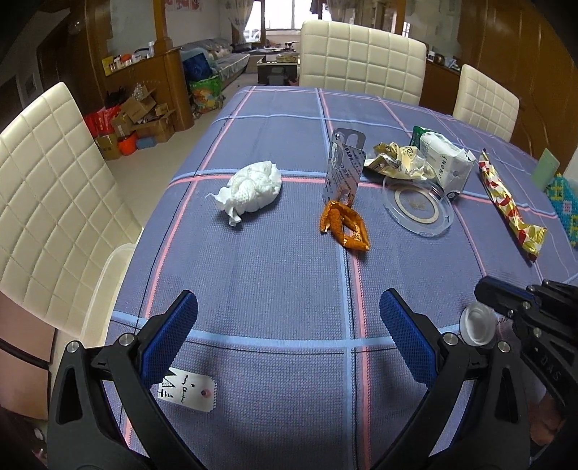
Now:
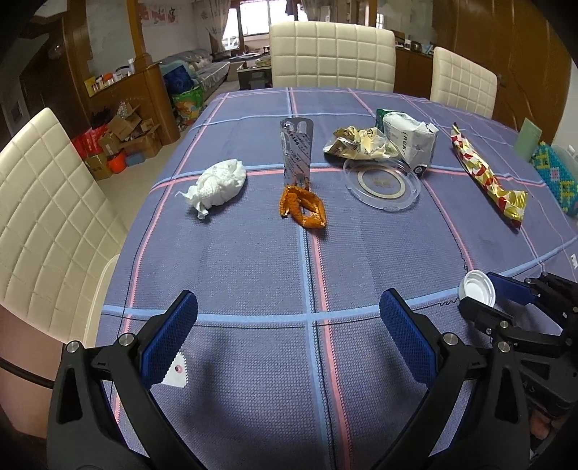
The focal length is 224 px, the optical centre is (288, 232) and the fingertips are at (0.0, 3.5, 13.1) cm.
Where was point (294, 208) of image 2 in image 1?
[337, 226]
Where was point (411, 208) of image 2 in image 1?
[443, 235]
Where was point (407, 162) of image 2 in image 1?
[442, 186]
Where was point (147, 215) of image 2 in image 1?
[167, 213]
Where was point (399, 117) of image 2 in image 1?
[437, 139]
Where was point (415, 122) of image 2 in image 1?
[454, 147]
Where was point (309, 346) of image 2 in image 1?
[346, 373]
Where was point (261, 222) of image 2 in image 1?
[299, 236]
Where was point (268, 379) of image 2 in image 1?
[304, 407]
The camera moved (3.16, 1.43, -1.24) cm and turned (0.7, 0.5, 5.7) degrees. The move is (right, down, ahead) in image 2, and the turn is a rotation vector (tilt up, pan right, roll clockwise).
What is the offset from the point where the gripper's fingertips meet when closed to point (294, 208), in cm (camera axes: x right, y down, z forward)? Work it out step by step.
Same point in image 1: (337, 226)
Lens distortion: small
With the camera's turn undone = (337, 226) rotated by (-0.7, -0.5, -5.7) degrees = (334, 224)
Disparity in x = 334 - 294 = 40 px
Pixels from centre = 334 - 288 = 46 px
Depth = (focal length * move right - pixels from centre * move ahead) / disparity = (224 * 3.16 - 46 * (-1.24)) / 40 = (707.84 - (-57.04)) / 40 = 764.88 / 40 = 19.1 cm
Right of the camera = (x - centre x) * depth / focal length = (294 - 288) * 19.1 / 224 = 0.5 cm
Down from the camera = (y - centre y) * depth / focal length = (208 - 232) * 19.1 / 224 = -2.0 cm
From the fingertips = (right, down, depth) - fingertips = (0.5, -2.0, 19.1) - (0.0, 3.5, 13.1) = (0.5, -5.5, 6.0) cm
Is that point where the fingertips would close? no
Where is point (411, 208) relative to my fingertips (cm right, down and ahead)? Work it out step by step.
Same point in image 1: (443, 235)
Lens distortion: too large to triangulate
Depth ~ 20.3 cm
Right of the camera ~ 12.6 cm
Down from the camera ~ -2.5 cm
From the fingertips = (right, down, depth) - fingertips = (12.6, -2.5, 20.3) - (0.0, 3.5, 13.1) = (12.6, -6.0, 7.2) cm
Is that point where the fingertips would close? no
